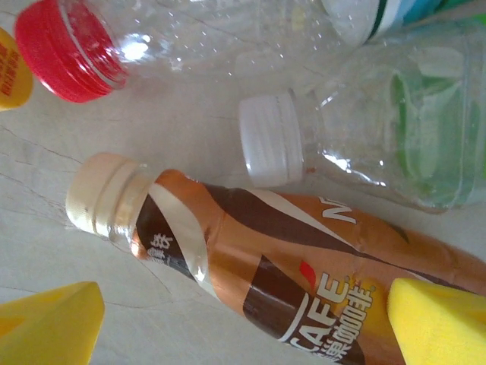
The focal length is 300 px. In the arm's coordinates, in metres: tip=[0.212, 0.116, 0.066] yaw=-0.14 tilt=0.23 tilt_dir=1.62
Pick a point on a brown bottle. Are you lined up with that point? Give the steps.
Brown bottle: at (288, 259)
Going straight down, the gripper lands at: (245, 284)
Offset right in the picture ≈ 0.014 m
Offset up in the picture ≈ 0.010 m
Picture right, in the arm's axes = (cos(yaw), sin(yaw)) = (cos(-0.14), sin(-0.14)) = (0.990, -0.140)
Picture up, in the arm's axes = (-sin(yaw), cos(yaw)) = (0.140, 0.990)
Move = offset right * picture right + offset up * picture up = 0.014 * (0.990, -0.140) + 0.010 * (0.140, 0.990) = (0.015, 0.008) m
Target = tip + move = (0.212, 0.116) + (0.015, 0.008) = (0.227, 0.124) m
Length of the move = sqrt(0.015^2 + 0.008^2) = 0.017 m
Lined up (within 0.02 m)? 0.017 < 0.02, so yes
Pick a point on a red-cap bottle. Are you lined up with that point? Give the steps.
Red-cap bottle: at (72, 49)
Going straight down, the gripper lands at: (245, 284)
Offset right in the picture ≈ -0.051 m
Offset up in the picture ≈ 0.075 m
Picture right, in the arm's axes = (cos(yaw), sin(yaw)) = (cos(-0.14), sin(-0.14)) = (0.990, -0.140)
Picture up, in the arm's axes = (-sin(yaw), cos(yaw)) = (0.140, 0.990)
Move = offset right * picture right + offset up * picture up = -0.051 * (0.990, -0.140) + 0.075 * (0.140, 0.990) = (-0.040, 0.081) m
Target = tip + move = (0.212, 0.116) + (-0.040, 0.081) = (0.172, 0.197) m
Length of the move = sqrt((-0.040)^2 + 0.081^2) = 0.090 m
Lined up (within 0.02 m)? 0.090 >= 0.02, so no
